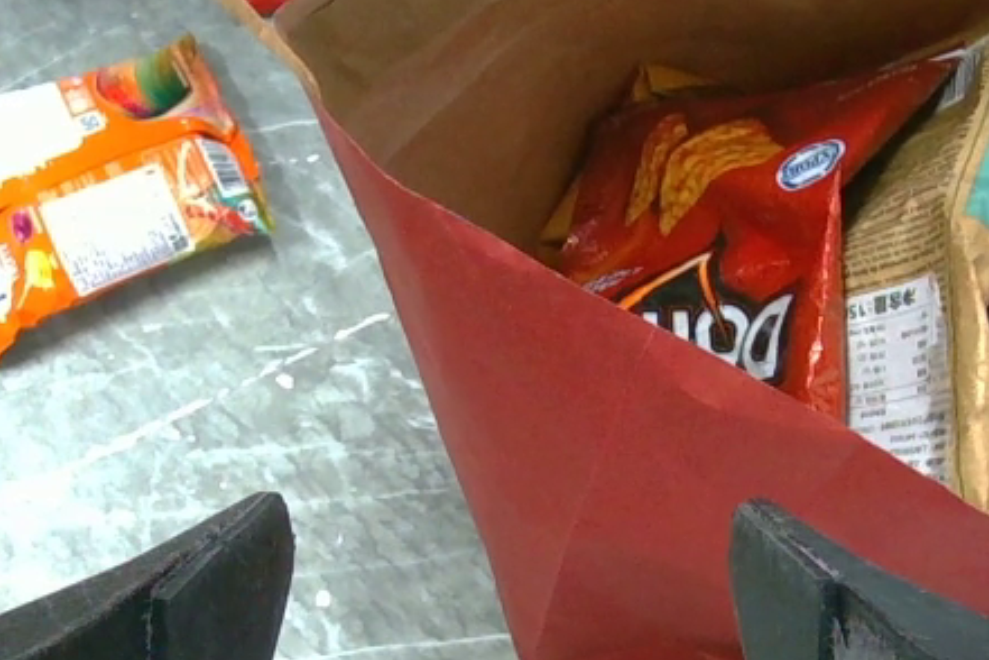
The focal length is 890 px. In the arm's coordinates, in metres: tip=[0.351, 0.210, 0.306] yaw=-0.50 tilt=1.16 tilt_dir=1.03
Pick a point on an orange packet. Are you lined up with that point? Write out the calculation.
Orange packet: at (75, 187)
Going straight down, the gripper lands at: (483, 604)
Error right in the picture ~ -0.207 m
Error up in the picture ~ 0.198 m
Picture right, in the arm's axes = (cos(yaw), sin(yaw)) = (cos(-0.50), sin(-0.50)) = (0.878, -0.479)
Picture up, in the arm's axes = (-sin(yaw), cos(yaw)) = (0.479, 0.878)
Move = error right * picture right + error up * picture up = -0.207 * (0.878, -0.479) + 0.198 * (0.479, 0.878) = (-0.087, 0.273) m
Target = tip + move = (0.351, 0.210) + (-0.087, 0.273) = (0.264, 0.483) m
Length of the move = sqrt((-0.087)**2 + 0.273**2) = 0.287 m
Lined up (within 0.02 m)? 0.287 >= 0.02, so no
